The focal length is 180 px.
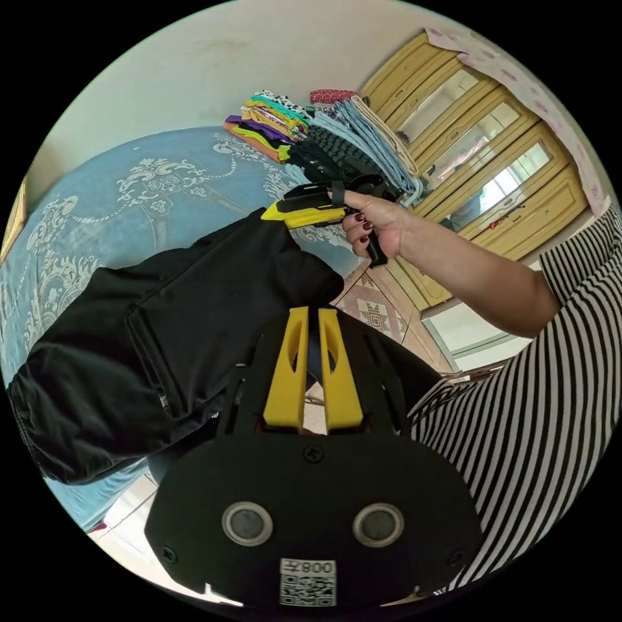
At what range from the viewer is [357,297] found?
1.030m

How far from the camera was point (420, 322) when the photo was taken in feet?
4.401

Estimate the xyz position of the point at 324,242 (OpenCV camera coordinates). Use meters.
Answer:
(0.022, -0.164, 0.392)

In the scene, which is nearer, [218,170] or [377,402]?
[377,402]

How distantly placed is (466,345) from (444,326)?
0.928 ft

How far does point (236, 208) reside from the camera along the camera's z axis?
0.316m

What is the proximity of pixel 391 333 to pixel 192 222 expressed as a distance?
111.3 centimetres

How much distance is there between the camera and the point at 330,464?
4.4 centimetres

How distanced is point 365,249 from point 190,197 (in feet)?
1.171

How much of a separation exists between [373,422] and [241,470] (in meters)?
0.049

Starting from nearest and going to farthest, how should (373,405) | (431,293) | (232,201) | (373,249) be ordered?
(373,405) < (373,249) < (232,201) < (431,293)

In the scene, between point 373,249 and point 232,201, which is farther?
point 232,201

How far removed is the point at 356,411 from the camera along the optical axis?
0.211 feet

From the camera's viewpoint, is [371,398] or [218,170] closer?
[371,398]

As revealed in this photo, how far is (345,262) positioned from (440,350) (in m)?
1.511

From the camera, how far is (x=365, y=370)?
0.080 meters

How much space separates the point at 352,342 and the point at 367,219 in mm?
189

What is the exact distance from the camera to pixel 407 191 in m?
0.352

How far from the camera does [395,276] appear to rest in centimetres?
133.3

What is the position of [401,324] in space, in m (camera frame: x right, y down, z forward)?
(0.594, 0.059, 1.172)

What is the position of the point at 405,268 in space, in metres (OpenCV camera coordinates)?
(0.677, -0.353, 1.247)

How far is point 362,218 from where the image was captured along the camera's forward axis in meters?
0.211

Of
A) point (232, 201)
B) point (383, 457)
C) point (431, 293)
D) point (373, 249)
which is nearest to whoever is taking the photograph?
point (383, 457)
